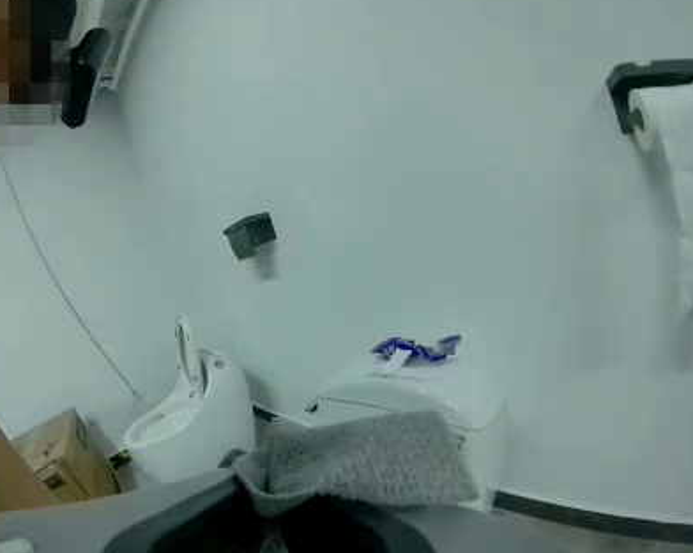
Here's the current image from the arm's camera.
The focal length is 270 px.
depth difference (the spot at pixel (x=168, y=227) farther than the spot at pixel (x=442, y=255)): 30.6 inches
the spot at pixel (x=225, y=98) camera depth: 34.9 inches
farther object (the spot at pixel (x=281, y=274) | the spot at pixel (x=248, y=308)): The spot at pixel (x=248, y=308)
depth reading for the spot at pixel (x=220, y=449): 36.6 inches
